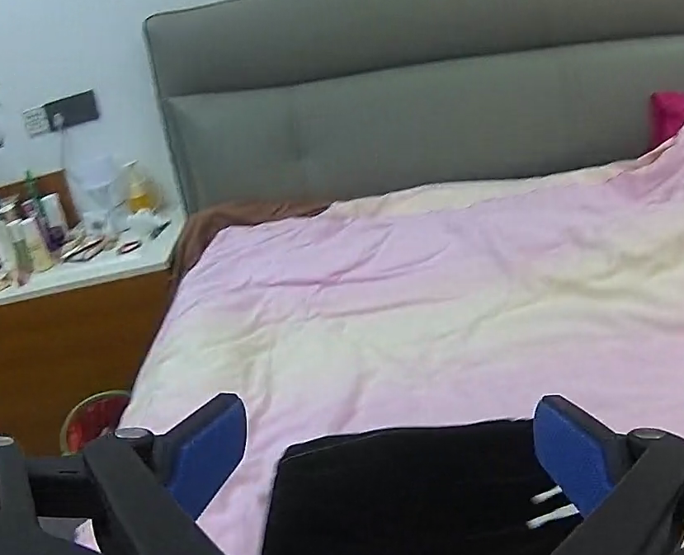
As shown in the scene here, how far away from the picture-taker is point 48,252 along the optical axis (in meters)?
1.386

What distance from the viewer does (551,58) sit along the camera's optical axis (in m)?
1.289

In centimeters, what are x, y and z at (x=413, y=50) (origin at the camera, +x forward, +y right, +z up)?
(131.9, 15.9, 51.7)

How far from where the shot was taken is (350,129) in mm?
1339

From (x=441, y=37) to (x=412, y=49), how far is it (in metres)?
0.074

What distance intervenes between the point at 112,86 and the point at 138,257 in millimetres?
506

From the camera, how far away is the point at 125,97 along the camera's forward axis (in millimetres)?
1496

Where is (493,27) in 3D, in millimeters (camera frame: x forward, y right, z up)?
(1294, 344, 577)

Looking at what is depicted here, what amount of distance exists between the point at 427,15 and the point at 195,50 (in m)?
0.552

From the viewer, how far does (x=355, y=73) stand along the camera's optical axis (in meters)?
1.338

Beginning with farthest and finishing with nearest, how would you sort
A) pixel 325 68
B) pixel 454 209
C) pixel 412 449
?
pixel 325 68 → pixel 454 209 → pixel 412 449

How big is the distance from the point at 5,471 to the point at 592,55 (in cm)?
146.3

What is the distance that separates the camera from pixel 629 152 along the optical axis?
4.147ft

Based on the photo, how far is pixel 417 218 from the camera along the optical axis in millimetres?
1111

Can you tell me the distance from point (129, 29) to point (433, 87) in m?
0.799

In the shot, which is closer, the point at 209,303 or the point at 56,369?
the point at 209,303

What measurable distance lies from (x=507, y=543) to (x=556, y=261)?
1.751 ft

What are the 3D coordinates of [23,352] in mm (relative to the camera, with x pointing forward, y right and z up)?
(1325, -771, -185)

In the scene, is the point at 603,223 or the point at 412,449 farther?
the point at 603,223

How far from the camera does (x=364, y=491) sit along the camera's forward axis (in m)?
0.497

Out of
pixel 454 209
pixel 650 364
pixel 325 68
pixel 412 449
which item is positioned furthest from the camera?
pixel 325 68

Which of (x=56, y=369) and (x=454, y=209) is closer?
(x=454, y=209)

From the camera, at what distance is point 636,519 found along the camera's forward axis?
0.071 metres
